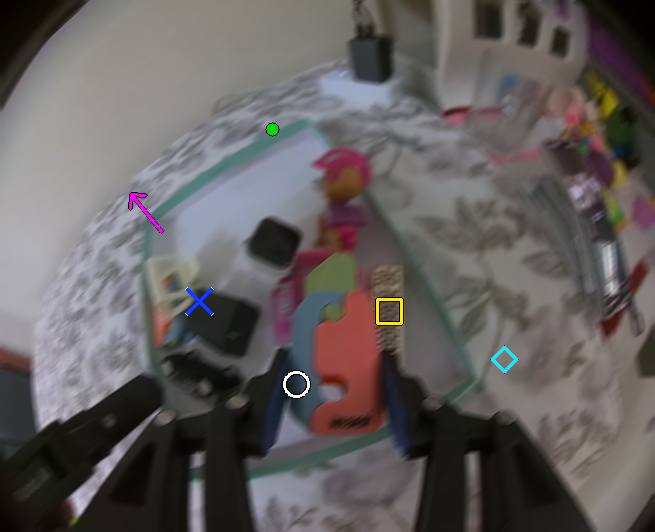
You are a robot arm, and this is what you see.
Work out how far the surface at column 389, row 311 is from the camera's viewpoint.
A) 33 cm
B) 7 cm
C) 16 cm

C)

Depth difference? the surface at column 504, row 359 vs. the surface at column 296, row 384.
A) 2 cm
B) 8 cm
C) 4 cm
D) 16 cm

C)

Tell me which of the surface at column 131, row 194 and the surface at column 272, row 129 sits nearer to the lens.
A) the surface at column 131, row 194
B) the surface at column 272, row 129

B)

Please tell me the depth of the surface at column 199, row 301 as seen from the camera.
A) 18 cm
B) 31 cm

A)

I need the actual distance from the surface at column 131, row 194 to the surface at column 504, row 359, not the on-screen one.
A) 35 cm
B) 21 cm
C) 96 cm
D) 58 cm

D)

